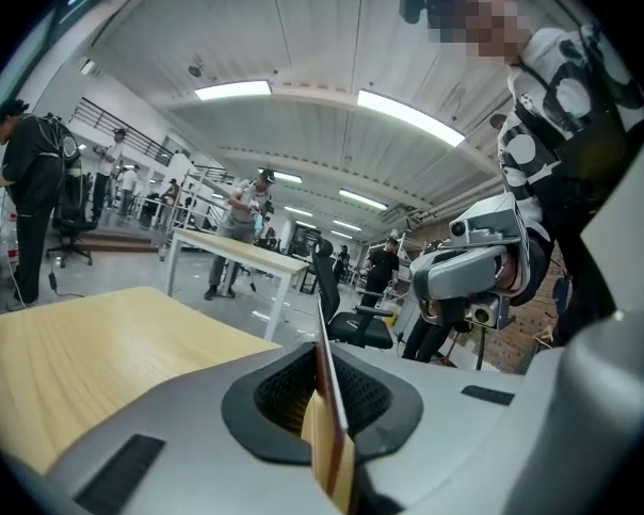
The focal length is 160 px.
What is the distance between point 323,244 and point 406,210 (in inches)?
142.30

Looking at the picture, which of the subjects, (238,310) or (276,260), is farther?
(238,310)

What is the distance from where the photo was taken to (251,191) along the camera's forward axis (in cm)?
176.3

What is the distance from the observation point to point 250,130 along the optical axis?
2.604m

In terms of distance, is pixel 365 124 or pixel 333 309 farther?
pixel 365 124

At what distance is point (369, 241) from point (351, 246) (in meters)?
0.587

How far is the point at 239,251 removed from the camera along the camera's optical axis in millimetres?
922

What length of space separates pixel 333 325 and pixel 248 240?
146.2 centimetres

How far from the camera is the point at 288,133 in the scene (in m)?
2.571

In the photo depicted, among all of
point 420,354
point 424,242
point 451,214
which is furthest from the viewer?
point 424,242

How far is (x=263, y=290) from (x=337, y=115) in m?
3.066

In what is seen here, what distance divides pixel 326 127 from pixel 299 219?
9.823ft

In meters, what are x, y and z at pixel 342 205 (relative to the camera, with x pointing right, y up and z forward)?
(0.619, 1.556, 4.669)

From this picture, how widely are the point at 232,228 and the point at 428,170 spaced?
3126mm

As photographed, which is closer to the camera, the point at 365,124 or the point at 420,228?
the point at 365,124

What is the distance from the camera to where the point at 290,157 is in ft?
11.130

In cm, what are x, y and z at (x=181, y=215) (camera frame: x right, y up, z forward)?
(-339.2, 105.1, 311.7)

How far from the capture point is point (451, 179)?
231.1 centimetres

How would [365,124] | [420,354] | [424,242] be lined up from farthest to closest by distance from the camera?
[424,242], [365,124], [420,354]

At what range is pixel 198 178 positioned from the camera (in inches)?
120.83

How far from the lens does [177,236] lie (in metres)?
0.926

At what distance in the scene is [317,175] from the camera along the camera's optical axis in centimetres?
367.3

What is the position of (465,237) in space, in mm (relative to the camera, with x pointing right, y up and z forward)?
(171, 26, 157)
